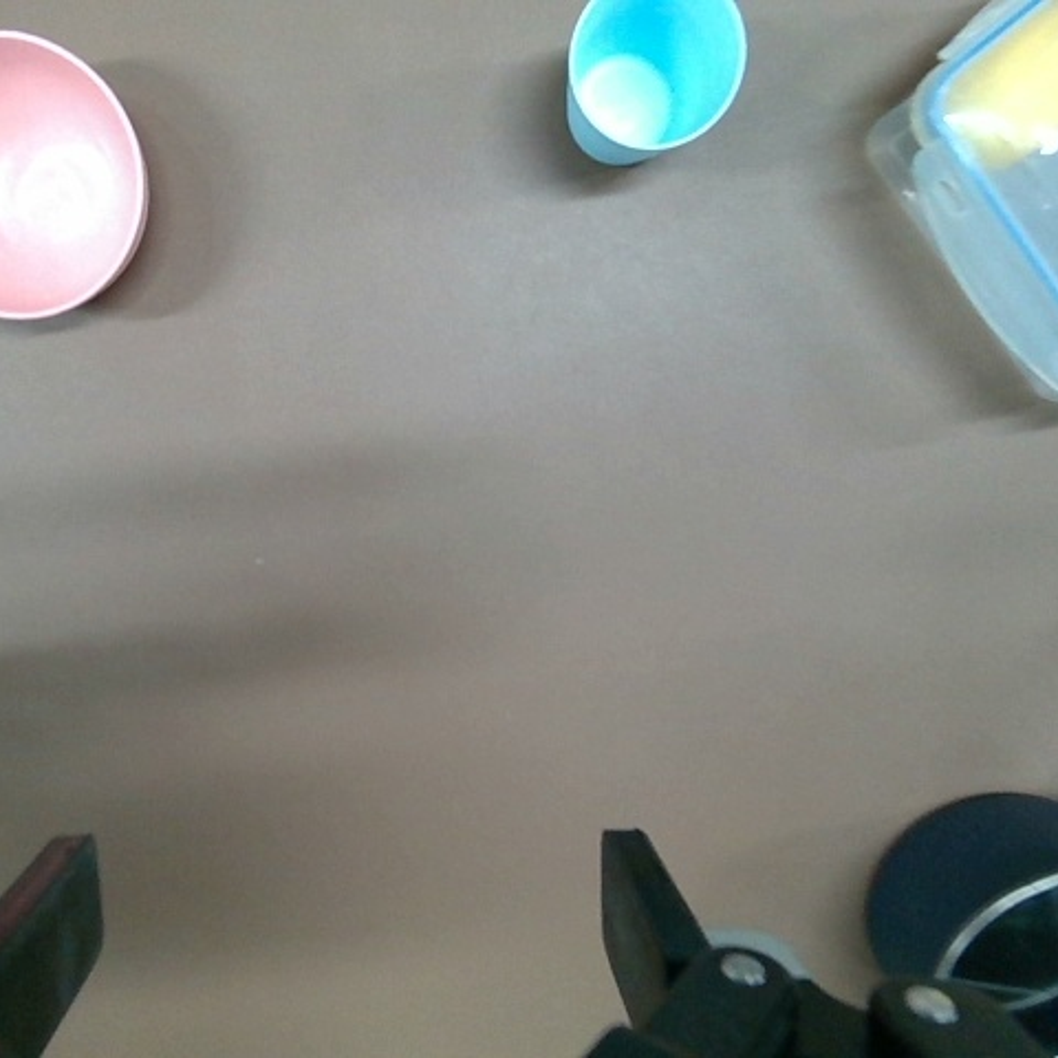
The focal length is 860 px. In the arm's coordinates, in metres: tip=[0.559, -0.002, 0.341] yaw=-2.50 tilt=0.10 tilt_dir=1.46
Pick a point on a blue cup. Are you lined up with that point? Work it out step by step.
Blue cup: at (653, 65)
Where the gripper would land: (427, 522)
Error right in the image ~ 0.120 m
Error up in the image ~ 0.242 m
Image right, in the arm's axes = (cos(yaw), sin(yaw)) = (cos(-2.50), sin(-2.50)) = (-0.801, -0.598)
Image up, in the arm's axes = (-sin(yaw), cos(yaw)) = (0.598, -0.801)
Move = error right * image right + error up * image up = 0.120 * (-0.801, -0.598) + 0.242 * (0.598, -0.801) = (0.049, -0.266) m
Goal = tip + move = (0.559, -0.002) + (0.049, -0.266) = (0.608, -0.268) m
Distance to move = sqrt(0.049**2 + (-0.266)**2) = 0.270 m
Lined up (within 0.02 m)? 0.270 >= 0.02, so no
